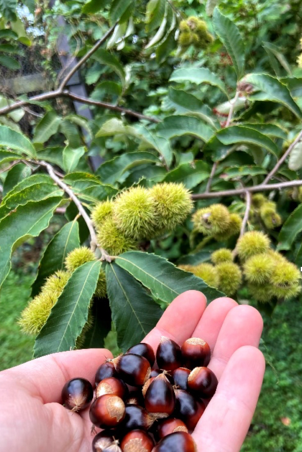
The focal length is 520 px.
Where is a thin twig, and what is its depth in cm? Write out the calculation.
Pixel: (85, 58)
Endpoints: (59, 90), (115, 23)
Apparent size = √((115 − 59)² + (90 − 23)²) = 87 px
Physical size ≈ 9.6 cm
Distance = focal length × physical size ÷ apparent size = 520 × 9.6 ÷ 87 = 57.4 cm
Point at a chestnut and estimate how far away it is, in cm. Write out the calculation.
Pixel: (160, 397)
Endpoints: (160, 374), (160, 416)
Apparent size = 416 − 374 = 42 px
Physical size ≈ 2.8 cm
Distance = focal length × physical size ÷ apparent size = 520 × 2.8 ÷ 42 = 34.7 cm
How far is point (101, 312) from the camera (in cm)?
38.0
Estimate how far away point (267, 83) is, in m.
0.458
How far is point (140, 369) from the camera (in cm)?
34.4
